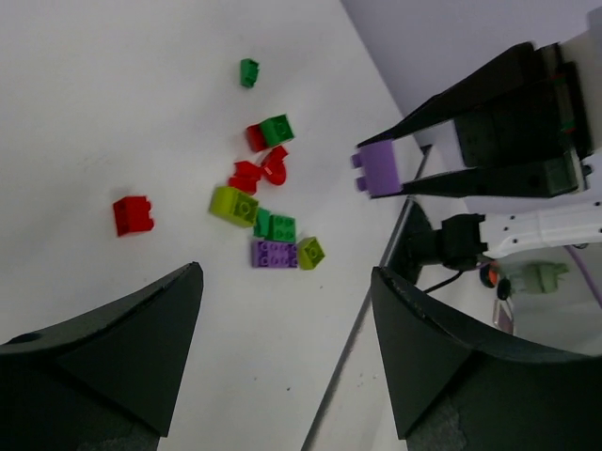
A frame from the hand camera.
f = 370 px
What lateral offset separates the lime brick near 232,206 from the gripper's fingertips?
Left 69 mm.
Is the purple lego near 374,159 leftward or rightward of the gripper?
Right.
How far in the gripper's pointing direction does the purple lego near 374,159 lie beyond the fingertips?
113 mm.
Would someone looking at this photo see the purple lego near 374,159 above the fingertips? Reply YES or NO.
YES.
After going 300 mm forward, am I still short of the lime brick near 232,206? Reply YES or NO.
NO.
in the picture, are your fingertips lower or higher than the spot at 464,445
Higher.
